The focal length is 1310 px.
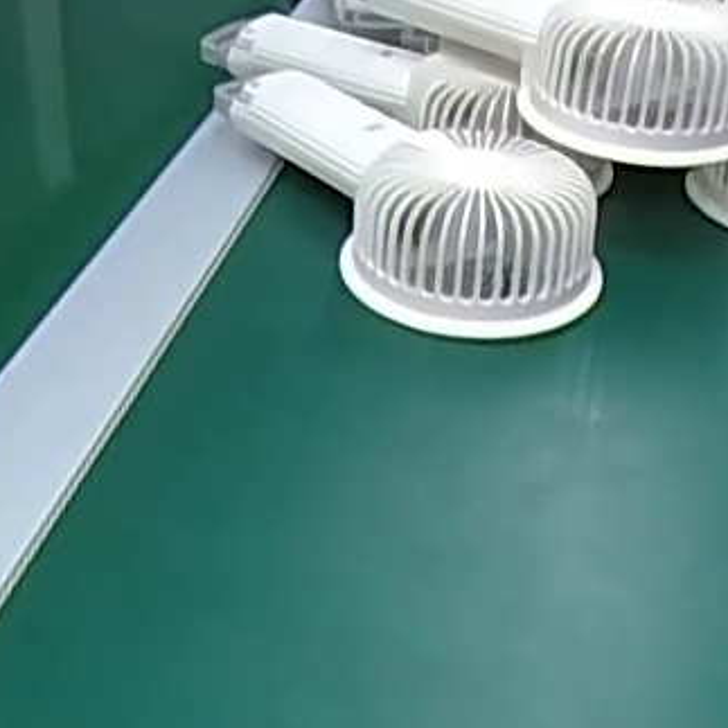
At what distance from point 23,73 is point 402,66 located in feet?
2.840

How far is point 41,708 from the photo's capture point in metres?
0.554

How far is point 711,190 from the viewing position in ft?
1.658

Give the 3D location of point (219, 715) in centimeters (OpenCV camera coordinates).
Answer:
(-6.1, 14.9, 56.3)

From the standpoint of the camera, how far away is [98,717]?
21.98 inches

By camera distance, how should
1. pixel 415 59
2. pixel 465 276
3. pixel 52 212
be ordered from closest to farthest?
pixel 465 276, pixel 415 59, pixel 52 212

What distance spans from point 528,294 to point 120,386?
209mm

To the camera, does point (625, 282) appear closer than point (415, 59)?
Yes

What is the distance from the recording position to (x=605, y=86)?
44.9 centimetres

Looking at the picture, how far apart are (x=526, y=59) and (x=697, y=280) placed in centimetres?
10.5

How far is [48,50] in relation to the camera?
132.5 centimetres

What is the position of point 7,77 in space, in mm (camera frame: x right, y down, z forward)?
(-346, -279, 1303)

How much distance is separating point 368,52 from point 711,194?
0.154 m

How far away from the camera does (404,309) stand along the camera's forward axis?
430 millimetres

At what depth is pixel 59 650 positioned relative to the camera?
0.557 metres

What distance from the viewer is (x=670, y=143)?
446mm

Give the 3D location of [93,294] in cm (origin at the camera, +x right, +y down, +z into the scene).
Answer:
(-11.1, -2.9, 55.1)

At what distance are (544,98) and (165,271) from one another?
174 mm

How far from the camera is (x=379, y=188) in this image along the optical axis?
43.6 centimetres

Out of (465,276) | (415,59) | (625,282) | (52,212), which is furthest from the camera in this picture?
(52,212)

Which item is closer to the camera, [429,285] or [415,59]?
[429,285]

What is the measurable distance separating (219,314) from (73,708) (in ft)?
0.581
